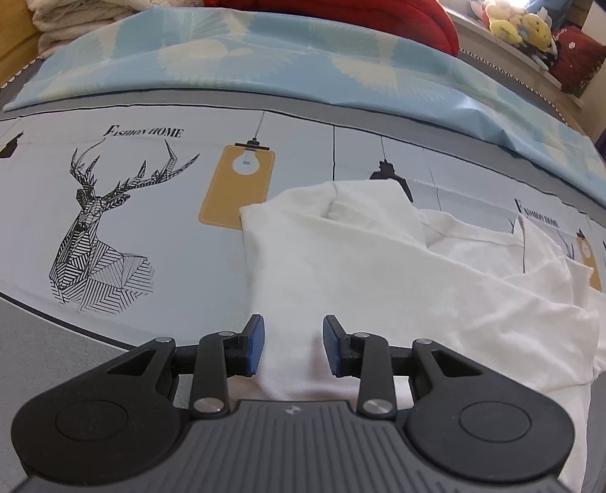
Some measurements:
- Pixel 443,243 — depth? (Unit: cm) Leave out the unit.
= 29.3
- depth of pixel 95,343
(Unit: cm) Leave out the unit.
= 18.4
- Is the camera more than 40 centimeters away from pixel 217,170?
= Nope
